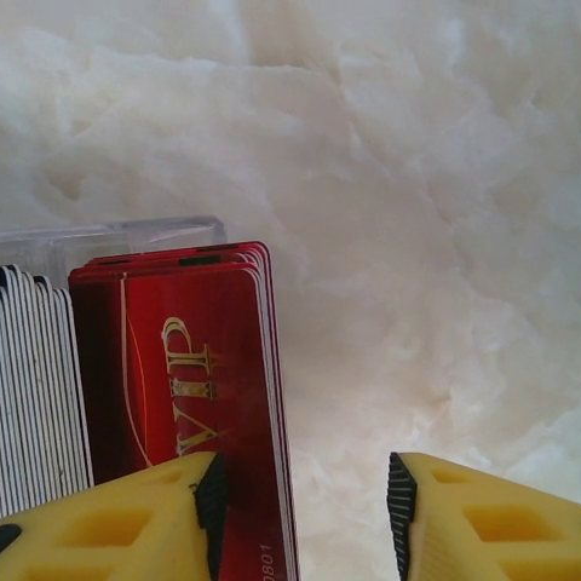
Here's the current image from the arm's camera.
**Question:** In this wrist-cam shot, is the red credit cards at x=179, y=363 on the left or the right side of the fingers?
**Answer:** Pretty sure it's left.

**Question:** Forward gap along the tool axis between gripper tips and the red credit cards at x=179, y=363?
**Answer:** Estimated 0.011 metres.

